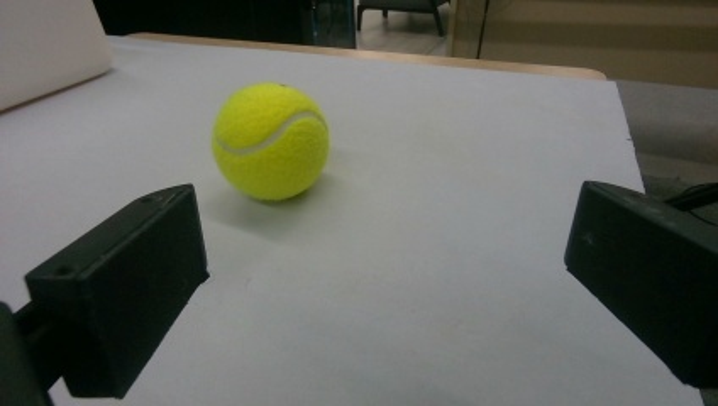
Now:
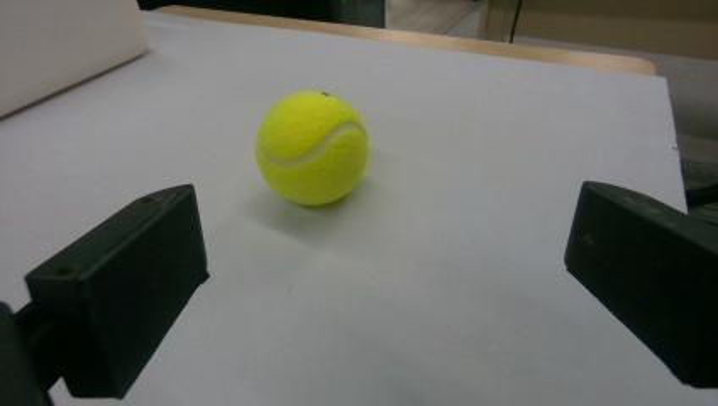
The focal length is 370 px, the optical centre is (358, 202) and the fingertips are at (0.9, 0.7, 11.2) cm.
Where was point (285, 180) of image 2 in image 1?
[241, 169]
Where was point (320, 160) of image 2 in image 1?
[277, 148]
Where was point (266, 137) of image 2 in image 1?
[221, 127]
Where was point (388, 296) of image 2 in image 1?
[354, 286]
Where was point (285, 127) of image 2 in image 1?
[239, 115]
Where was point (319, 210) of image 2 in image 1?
[280, 206]
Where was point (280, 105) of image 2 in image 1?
[235, 95]
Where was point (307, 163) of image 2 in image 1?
[263, 150]
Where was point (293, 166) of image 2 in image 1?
[249, 154]
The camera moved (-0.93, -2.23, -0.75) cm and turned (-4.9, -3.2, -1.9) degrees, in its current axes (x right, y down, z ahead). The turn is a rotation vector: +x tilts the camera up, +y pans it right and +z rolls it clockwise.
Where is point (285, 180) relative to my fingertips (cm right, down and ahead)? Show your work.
Same point in image 1: (241, 169)
Lens distortion: small
With the camera's turn undone = (241, 169) rotated by (4.9, 3.2, 1.9) degrees = (264, 134)
Disparity in y = 134 - 180 = -46 px
Pixels from centre = 134 - 202 = -68 px
Depth = (focal length * move down - pixels from centre * move ahead) / disparity = (370 * (-2.23) - (-68) * (-0.75)) / (-46) = (-825.1 - 51) / (-46) = -876.1 / (-46) = 19.0 cm
Right of the camera = (x - centre x) * depth / focal length = (285 - 358) * 19.0 / 370 = -3.7 cm
Down from the camera = (y - centre y) * depth / focal length = (180 - 202) * 19.0 / 370 = -1.1 cm
Offset = (right, down, depth) - fingertips = (-3.7, -1.1, 19.0) - (0.9, 0.7, 11.2) = (-4.6, -1.8, 7.8) cm
Between the fingers? no
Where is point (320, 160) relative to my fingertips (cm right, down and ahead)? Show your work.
Same point in image 1: (277, 148)
Lens distortion: small
With the camera's turn undone = (277, 148) rotated by (4.9, 3.2, 1.9) degrees = (300, 114)
Disparity in y = 114 - 160 = -46 px
Pixels from centre = 114 - 202 = -88 px
Depth = (focal length * move down - pixels from centre * move ahead) / disparity = (370 * (-2.23) - (-88) * (-0.75)) / (-46) = (-825.1 - 66) / (-46) = -891.1 / (-46) = 19.4 cm
Right of the camera = (x - centre x) * depth / focal length = (320 - 358) * 19.4 / 370 = -2.0 cm
Down from the camera = (y - centre y) * depth / focal length = (160 - 202) * 19.4 / 370 = -2.2 cm
Offset = (right, down, depth) - fingertips = (-2.0, -2.2, 19.4) - (0.9, 0.7, 11.2) = (-2.9, -2.9, 8.2) cm
Between the fingers? no
